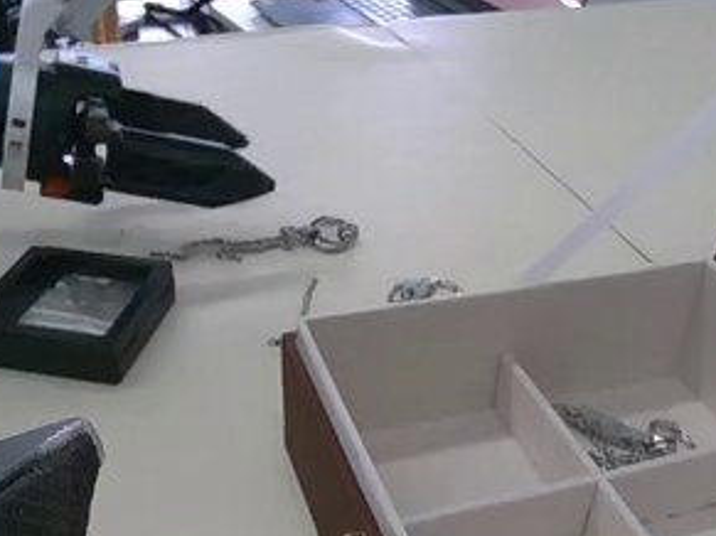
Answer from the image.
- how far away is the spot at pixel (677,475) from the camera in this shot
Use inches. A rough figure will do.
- It's roughly 12 inches from the lens.
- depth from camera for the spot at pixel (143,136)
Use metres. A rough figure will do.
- I'd say 0.43 metres.
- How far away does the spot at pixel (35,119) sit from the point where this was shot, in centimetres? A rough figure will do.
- Estimated at 41 centimetres.
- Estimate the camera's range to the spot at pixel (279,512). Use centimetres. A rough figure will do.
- I'd estimate 33 centimetres.
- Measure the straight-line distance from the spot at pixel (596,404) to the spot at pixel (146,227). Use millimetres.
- approx 248 millimetres
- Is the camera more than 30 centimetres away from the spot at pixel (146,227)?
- yes
